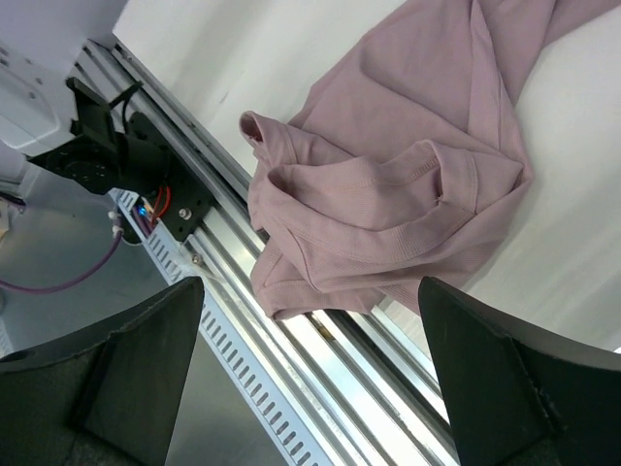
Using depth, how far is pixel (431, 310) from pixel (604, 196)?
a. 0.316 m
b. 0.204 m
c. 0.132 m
b.
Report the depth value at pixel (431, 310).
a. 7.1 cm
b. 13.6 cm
b.
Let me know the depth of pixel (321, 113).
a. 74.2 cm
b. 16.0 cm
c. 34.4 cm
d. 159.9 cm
c.
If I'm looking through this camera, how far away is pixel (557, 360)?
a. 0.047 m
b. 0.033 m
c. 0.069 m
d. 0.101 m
c.
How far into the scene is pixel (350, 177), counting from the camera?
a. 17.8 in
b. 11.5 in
b.
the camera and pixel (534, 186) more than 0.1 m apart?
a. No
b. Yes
b.
